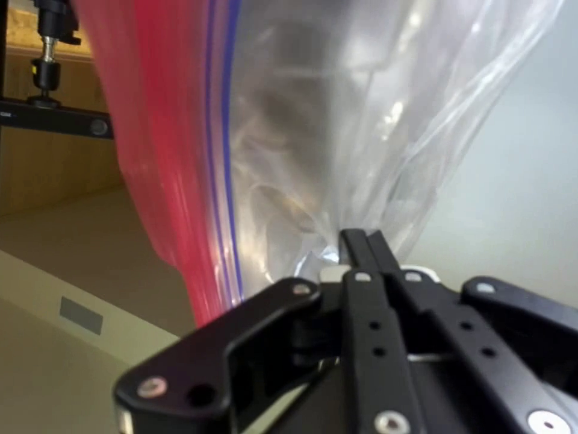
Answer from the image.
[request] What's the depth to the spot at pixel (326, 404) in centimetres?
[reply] 8.4
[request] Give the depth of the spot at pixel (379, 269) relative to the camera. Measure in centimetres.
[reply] 13.8
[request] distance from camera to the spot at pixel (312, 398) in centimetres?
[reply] 8.6
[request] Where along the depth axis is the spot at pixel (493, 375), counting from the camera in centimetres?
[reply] 8.2
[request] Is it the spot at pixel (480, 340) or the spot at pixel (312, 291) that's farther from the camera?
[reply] spot at pixel (312, 291)
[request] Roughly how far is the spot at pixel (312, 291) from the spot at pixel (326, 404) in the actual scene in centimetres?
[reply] 3.9
